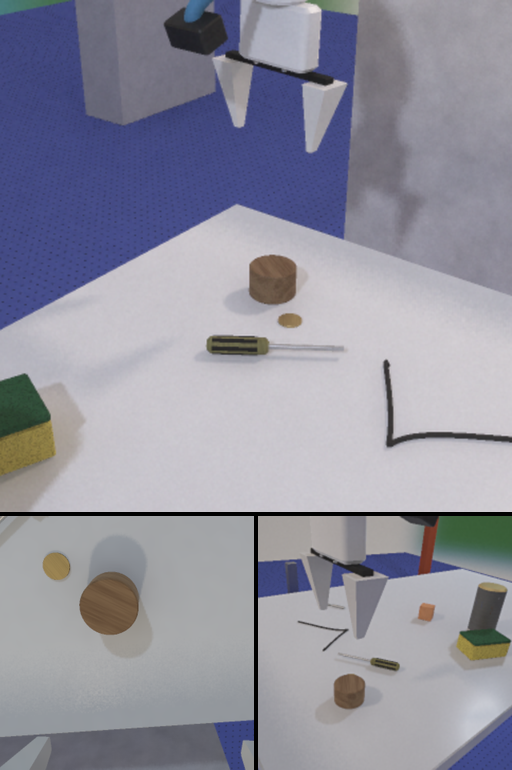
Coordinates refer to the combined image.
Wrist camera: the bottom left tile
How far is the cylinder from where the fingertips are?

12.5cm

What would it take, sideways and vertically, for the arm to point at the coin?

7.7cm to the left, 5.6cm up

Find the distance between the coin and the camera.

25.0cm

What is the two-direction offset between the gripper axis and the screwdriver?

11.4cm to the left, 9.4cm up

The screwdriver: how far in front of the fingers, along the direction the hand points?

13.7cm

